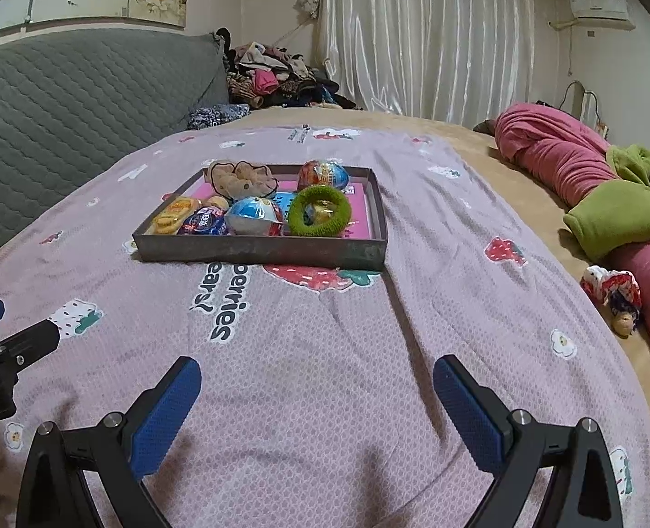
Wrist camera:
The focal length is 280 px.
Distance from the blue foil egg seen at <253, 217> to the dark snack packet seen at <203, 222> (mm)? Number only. 81
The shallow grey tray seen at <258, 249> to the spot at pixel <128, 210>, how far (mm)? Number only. 305
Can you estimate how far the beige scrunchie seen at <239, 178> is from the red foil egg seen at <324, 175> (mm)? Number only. 134
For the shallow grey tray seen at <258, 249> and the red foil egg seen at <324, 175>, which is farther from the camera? red foil egg
